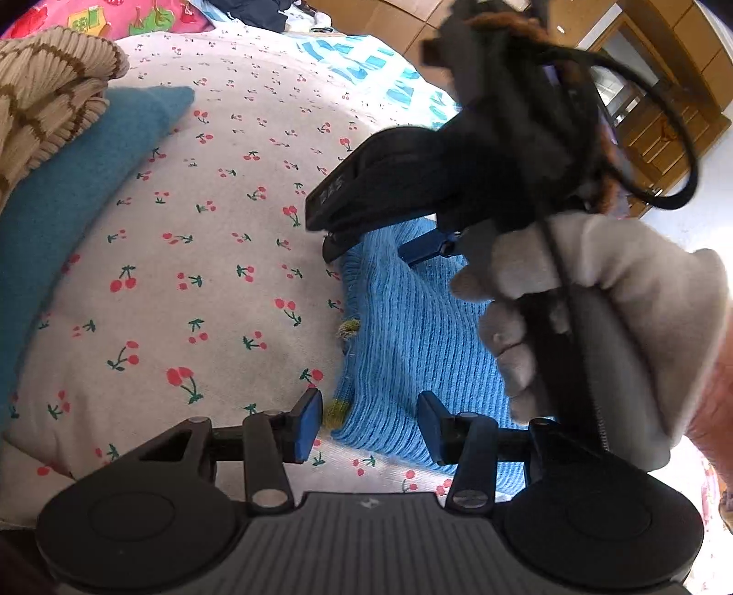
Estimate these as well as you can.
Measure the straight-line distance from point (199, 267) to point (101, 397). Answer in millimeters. 88 mm.
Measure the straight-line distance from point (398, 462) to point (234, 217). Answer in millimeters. 180 mm.
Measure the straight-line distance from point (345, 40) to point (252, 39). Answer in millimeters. 572 mm.
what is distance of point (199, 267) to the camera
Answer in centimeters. 16.7 cm.
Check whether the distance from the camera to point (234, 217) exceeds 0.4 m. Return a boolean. False
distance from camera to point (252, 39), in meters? 0.411 m.
